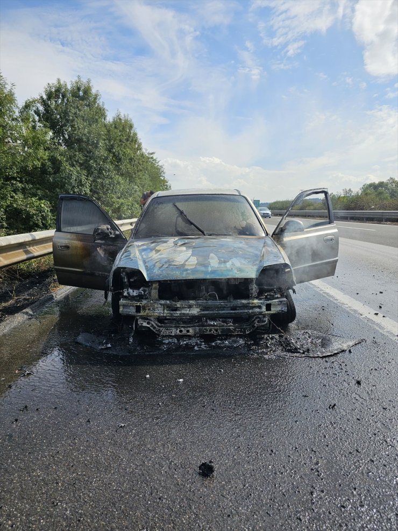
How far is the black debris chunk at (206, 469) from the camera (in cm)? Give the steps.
Edges: (206, 461), (206, 478)
Actual size: about 8.4 cm
Size in the image = 478 - 461 = 17 px
Focal length: about 340 px
Distance = focal length * actual size / size in the image = 340 * 8.4 / 17 = 168.0 cm
